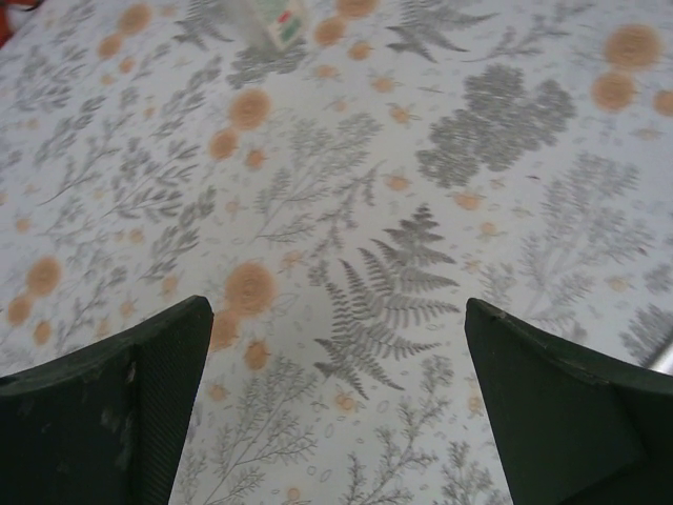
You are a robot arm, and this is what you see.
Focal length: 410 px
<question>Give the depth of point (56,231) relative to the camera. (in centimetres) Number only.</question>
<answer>41.3</answer>
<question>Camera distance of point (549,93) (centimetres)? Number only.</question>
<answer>33.1</answer>
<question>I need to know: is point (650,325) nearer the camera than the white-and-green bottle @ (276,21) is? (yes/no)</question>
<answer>yes</answer>
